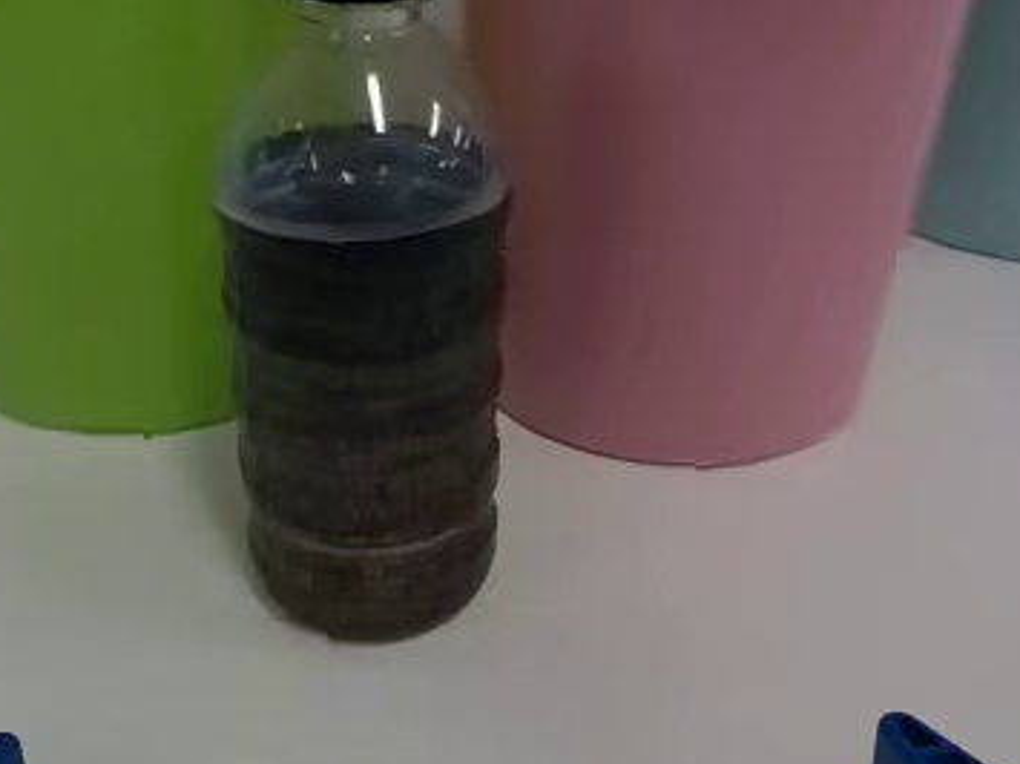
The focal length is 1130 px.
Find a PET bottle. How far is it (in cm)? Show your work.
Location: (369, 323)
Edge pixels: (225, 255), (504, 255)
Size in the image = 504 - 225 = 279 px
Real size ~ 6.2 cm
Distance from the camera = focal length * real size / size in the image = 1130 * 6.2 / 279 = 25.1 cm
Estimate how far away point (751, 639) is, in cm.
30.3
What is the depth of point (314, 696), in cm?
28.6
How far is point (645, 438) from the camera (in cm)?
36.9
